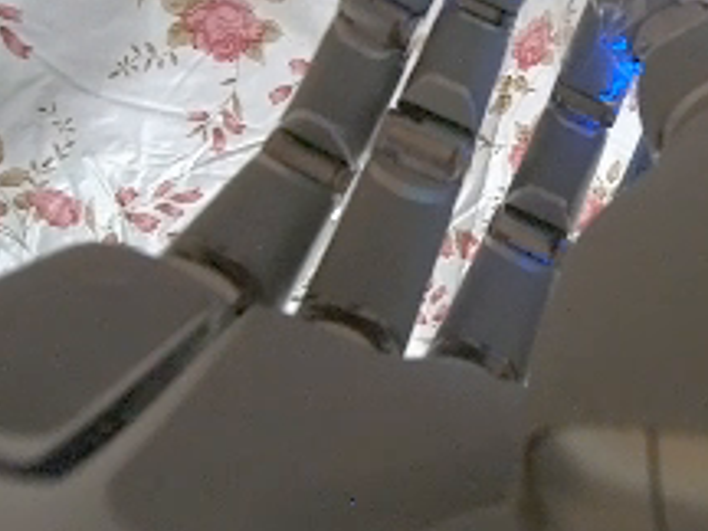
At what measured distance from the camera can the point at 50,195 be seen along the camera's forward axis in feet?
2.234

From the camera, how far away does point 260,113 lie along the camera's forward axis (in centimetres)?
68.8

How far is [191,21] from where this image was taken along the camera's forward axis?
63.3 cm

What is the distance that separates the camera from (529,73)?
0.705m

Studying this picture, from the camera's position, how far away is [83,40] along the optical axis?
62.4 centimetres

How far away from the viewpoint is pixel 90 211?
2.290 ft

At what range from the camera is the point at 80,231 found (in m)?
0.707

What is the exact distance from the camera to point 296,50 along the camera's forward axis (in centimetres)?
66.8

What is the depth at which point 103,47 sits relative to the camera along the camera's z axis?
628 mm
